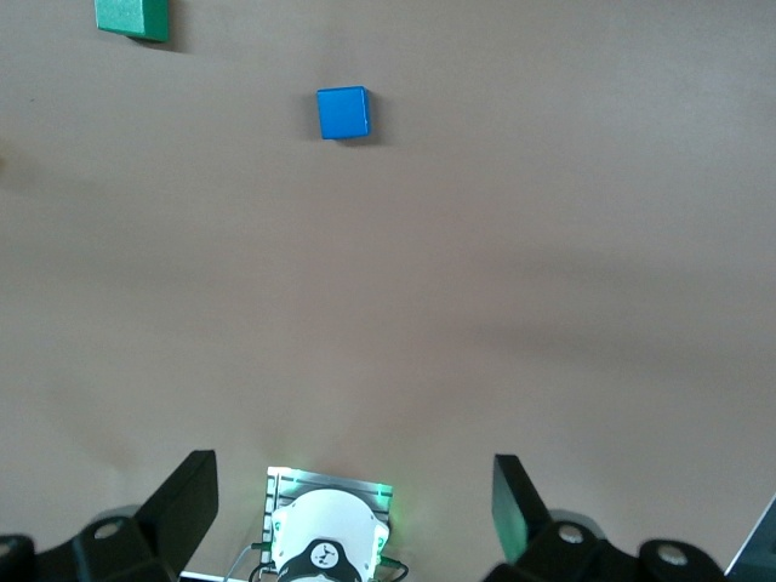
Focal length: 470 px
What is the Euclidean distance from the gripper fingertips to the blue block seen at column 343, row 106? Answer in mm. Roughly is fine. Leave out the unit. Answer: 417
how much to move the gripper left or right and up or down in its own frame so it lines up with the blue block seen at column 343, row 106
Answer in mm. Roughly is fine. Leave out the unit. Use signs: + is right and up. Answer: (-35, 216)
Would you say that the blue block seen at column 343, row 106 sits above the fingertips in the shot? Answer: yes
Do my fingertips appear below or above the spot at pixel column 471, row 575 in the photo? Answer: above
